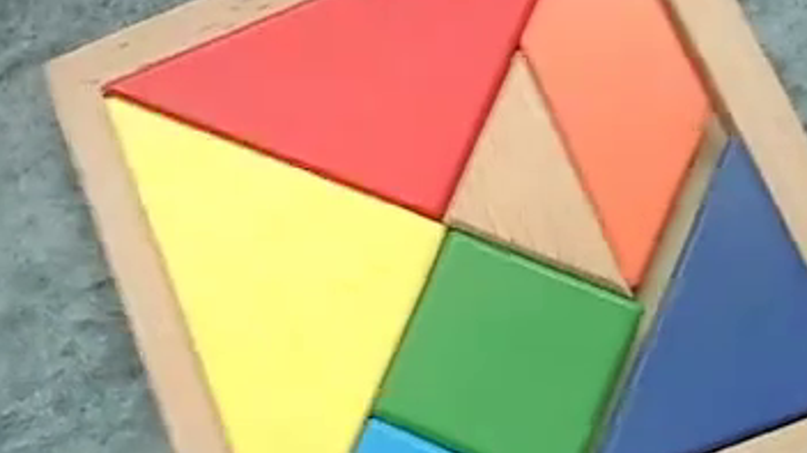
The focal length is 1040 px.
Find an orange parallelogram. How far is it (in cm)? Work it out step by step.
Location: (612, 77)
Endpoints: (551, 111), (685, 51)
Apparent size = sqrt((685 - 551)**2 + (111 - 51)**2) = 147 px
Actual size ~ 2.5 cm
Depth = focal length * actual size / apparent size = 1040 * 2.5 / 147 = 17.7 cm
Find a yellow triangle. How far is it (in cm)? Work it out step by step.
Location: (267, 283)
Endpoints: (180, 304), (420, 216)
Apparent size = sqrt((420 - 180)**2 + (304 - 216)**2) = 256 px
Actual size ~ 4.5 cm
Depth = focal length * actual size / apparent size = 1040 * 4.5 / 256 = 18.3 cm
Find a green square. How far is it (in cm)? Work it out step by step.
Location: (513, 359)
Endpoints: (409, 320), (605, 404)
Apparent size = sqrt((605 - 409)**2 + (404 - 320)**2) = 213 px
Actual size ~ 3.5 cm
Depth = focal length * actual size / apparent size = 1040 * 3.5 / 213 = 17.1 cm
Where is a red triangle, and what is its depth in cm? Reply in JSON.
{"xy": [380, 56], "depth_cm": 18.6}
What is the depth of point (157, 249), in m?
0.185
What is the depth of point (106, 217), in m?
0.187
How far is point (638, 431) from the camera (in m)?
0.169
